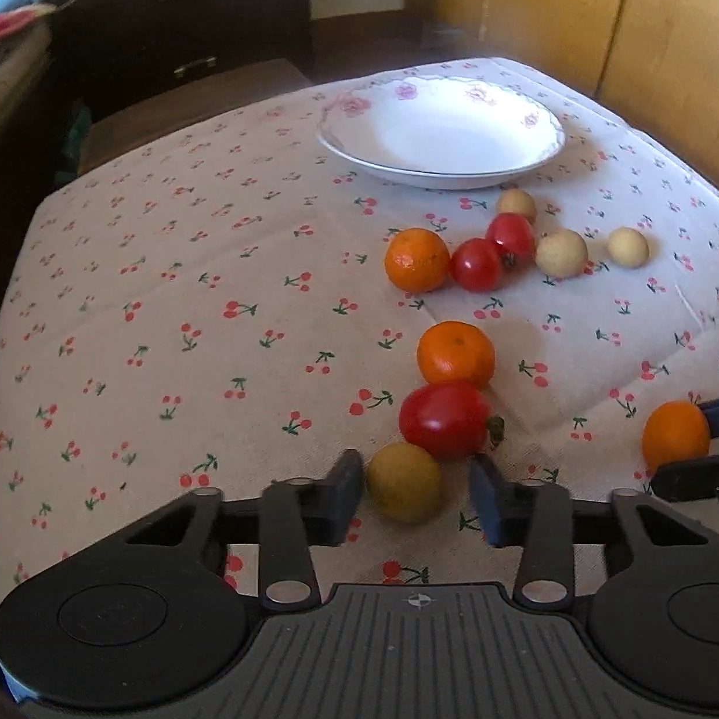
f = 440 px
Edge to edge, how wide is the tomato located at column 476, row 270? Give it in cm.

2.7

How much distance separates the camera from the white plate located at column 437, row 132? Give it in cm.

32.5

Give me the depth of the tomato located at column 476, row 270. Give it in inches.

8.6

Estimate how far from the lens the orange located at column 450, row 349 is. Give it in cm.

18.1

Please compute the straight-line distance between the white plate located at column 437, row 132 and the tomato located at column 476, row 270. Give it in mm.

181

